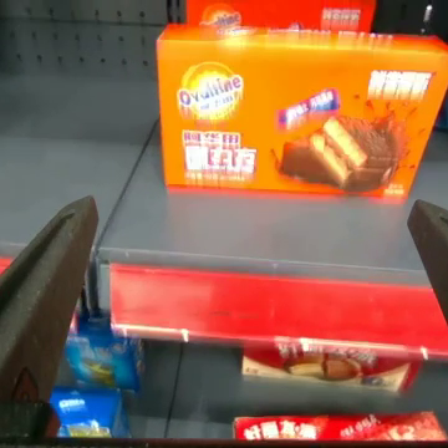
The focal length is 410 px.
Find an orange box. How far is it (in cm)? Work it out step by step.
Pixel: (299, 110)
Edge pixels: (161, 103), (434, 118)
Apparent size = sqrt((434 - 161)^2 + (118 - 103)^2) = 273 px
Real size ≈ 18.2 cm
Depth = focal length * real size / apparent size = 410 * 18.2 / 273 = 27.3 cm
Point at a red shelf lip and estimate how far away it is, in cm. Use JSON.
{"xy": [172, 303], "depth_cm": 24.7}
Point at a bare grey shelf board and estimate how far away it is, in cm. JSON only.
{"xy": [324, 237], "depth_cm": 26.9}
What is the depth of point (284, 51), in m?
0.243
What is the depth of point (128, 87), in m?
0.449
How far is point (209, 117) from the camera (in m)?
0.267
